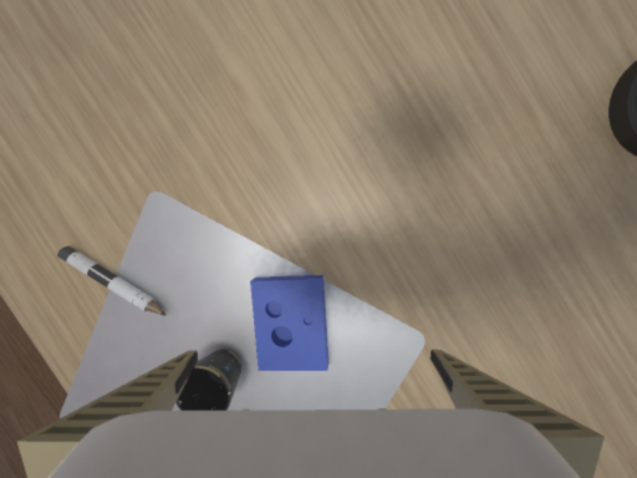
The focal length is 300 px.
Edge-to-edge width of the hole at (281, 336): 0.021 m
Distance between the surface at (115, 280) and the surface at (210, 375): 0.138 m
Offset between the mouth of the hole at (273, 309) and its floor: 0.009 m
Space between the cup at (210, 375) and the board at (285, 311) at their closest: 0.020 m
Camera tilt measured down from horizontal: 80 deg
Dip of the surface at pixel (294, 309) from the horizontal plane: 0 deg
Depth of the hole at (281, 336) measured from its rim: 0.014 m
